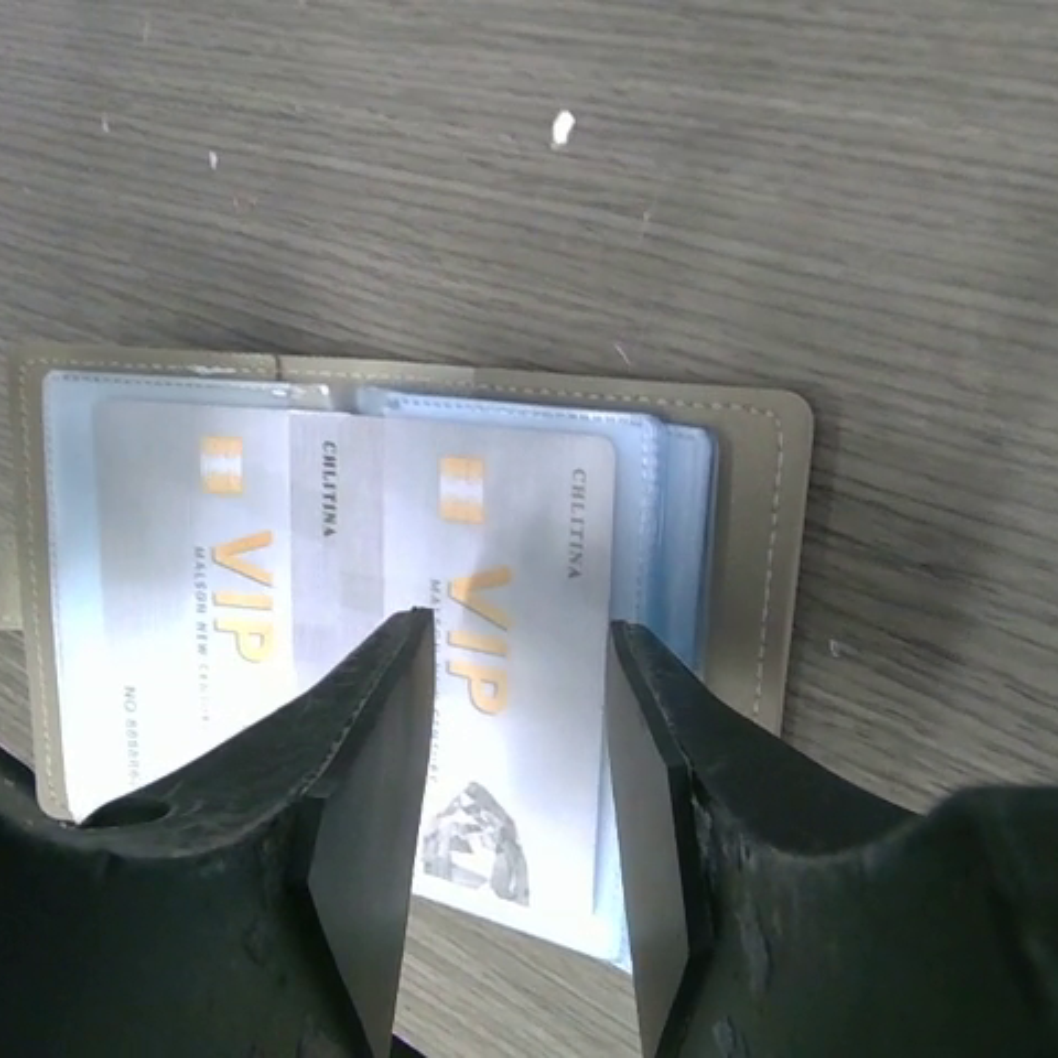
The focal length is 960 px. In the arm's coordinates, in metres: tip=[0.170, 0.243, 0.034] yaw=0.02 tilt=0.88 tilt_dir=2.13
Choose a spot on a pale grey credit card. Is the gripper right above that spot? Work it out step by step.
Pale grey credit card: at (501, 494)
Spot straight below the gripper: (541, 627)
Gap right in the picture ≈ -0.007 m
Gap up in the picture ≈ 0.021 m
Picture right, in the arm's axes = (cos(yaw), sin(yaw)) = (cos(0.02), sin(0.02)) = (1.000, 0.020)
Picture up, in the arm's axes = (-sin(yaw), cos(yaw)) = (-0.020, 1.000)
Move = gap right × picture right + gap up × picture up = -0.007 × (1.000, 0.020) + 0.021 × (-0.020, 1.000) = (-0.007, 0.021) m
Goal = tip + move = (0.170, 0.243) + (-0.007, 0.021) = (0.163, 0.264) m
Distance to move = √((-0.007)² + 0.021²) = 0.022 m
Lined up (within 0.02 m)? 0.022 ≥ 0.02, so no
